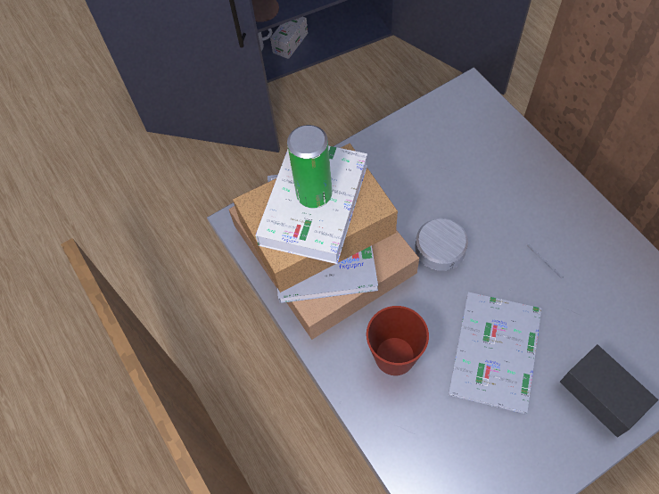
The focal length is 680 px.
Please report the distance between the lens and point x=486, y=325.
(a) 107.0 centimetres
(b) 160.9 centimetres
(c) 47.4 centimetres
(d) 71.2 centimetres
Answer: (a) 107.0 centimetres
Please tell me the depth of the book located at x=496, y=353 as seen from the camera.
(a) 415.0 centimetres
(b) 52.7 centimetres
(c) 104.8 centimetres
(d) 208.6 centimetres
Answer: (c) 104.8 centimetres
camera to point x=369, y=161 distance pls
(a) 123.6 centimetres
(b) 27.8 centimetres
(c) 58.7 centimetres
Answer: (a) 123.6 centimetres
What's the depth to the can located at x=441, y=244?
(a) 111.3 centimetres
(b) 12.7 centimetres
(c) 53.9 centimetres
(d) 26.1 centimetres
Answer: (a) 111.3 centimetres
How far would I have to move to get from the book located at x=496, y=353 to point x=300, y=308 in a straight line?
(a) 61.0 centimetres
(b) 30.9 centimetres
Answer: (b) 30.9 centimetres
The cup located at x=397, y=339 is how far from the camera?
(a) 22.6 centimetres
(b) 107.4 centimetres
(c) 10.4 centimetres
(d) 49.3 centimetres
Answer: (b) 107.4 centimetres
